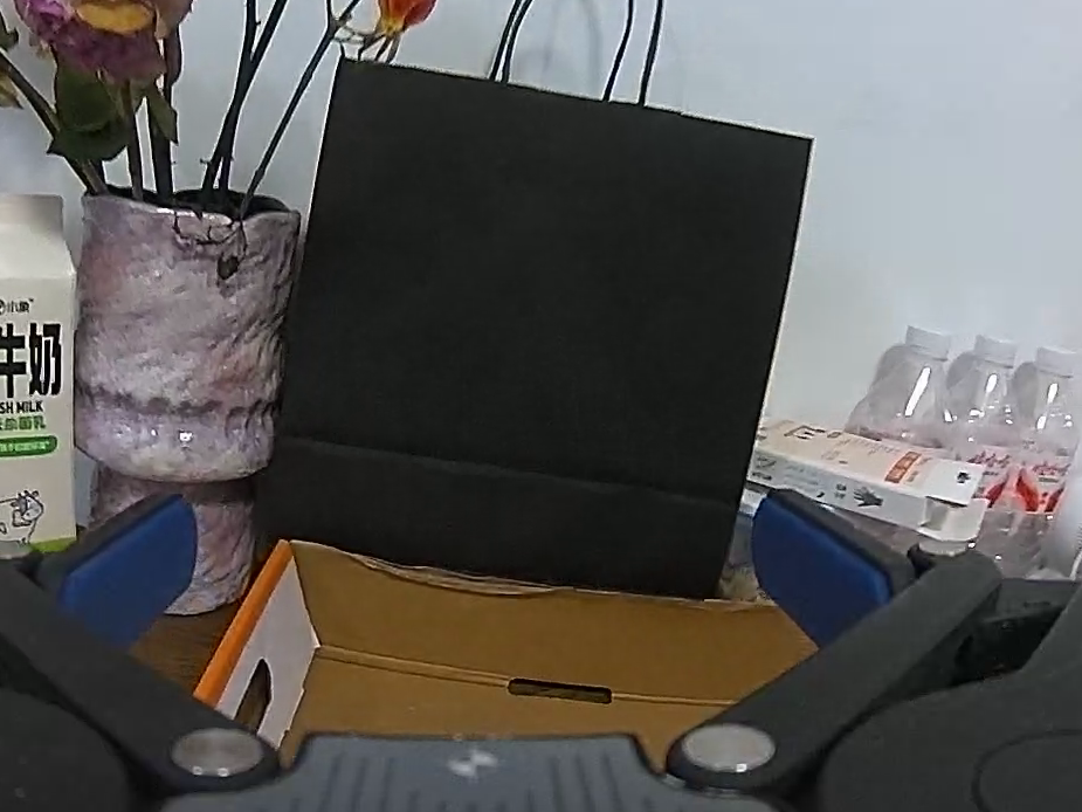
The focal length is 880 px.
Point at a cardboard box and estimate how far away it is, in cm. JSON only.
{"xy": [333, 645], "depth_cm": 46.3}
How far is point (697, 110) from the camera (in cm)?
55.2
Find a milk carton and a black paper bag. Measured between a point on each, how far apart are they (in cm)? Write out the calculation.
Milk carton: pixel (8, 280), depth ~ 40.0 cm
Black paper bag: pixel (541, 296), depth ~ 45.1 cm
Difference across the image ~ 27.1 cm
Depth difference = 45.1 - 40.0 = 5.1 cm
Total distance = sqrt(difference across the image**2 + depth difference**2) = sqrt(27.1**2 + 5.1**2) = 27.6 cm
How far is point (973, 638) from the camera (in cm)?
7.9
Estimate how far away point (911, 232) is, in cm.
56.4
